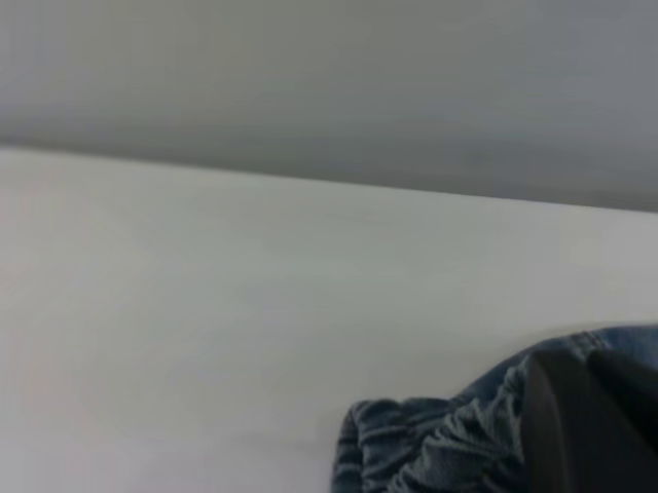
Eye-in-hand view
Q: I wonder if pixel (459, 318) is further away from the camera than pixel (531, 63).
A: no
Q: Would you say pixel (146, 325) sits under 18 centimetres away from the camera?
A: no
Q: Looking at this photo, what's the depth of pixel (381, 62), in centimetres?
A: 47.7 centimetres
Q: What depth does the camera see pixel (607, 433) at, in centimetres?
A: 9.6 centimetres
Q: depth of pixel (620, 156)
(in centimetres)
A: 52.3 centimetres
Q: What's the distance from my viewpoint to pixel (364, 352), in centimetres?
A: 37.4 centimetres
